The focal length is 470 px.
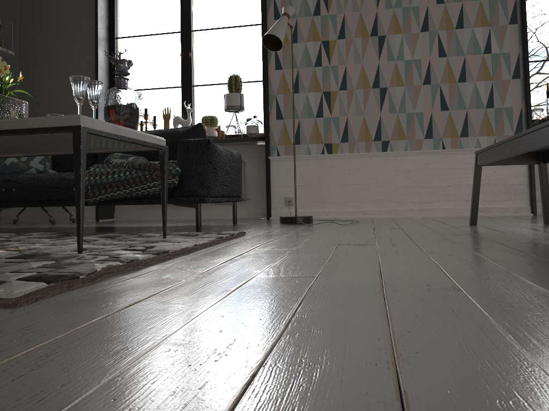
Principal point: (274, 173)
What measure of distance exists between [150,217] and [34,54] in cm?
217

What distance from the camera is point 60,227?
12.8 feet

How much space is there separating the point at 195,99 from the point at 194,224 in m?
34.9

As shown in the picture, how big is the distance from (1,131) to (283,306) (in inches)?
53.8

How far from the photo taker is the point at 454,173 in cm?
420

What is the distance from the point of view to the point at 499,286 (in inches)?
39.4

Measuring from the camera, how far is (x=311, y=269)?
1306mm

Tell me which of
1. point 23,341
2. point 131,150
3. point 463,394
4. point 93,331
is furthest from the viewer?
point 131,150

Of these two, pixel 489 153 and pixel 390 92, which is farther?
pixel 390 92

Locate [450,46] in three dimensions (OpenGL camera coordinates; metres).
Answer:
(1.58, 1.14, -4.27)

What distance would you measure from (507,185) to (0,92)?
3.84 m

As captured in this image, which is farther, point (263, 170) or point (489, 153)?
point (263, 170)

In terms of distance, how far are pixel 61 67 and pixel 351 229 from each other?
12.4 ft

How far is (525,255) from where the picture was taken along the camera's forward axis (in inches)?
58.6

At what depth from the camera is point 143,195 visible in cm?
296

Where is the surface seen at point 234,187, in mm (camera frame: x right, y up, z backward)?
(-289, -101, -3437)

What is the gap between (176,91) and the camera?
125ft

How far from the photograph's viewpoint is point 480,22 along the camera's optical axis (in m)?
4.23

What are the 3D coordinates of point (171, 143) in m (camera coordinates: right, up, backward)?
(-0.77, 0.22, -3.52)

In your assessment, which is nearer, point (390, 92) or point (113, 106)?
point (113, 106)

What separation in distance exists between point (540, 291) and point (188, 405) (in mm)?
777

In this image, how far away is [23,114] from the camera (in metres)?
2.22

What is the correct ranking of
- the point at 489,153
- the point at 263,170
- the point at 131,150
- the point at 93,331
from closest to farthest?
the point at 93,331
the point at 131,150
the point at 489,153
the point at 263,170
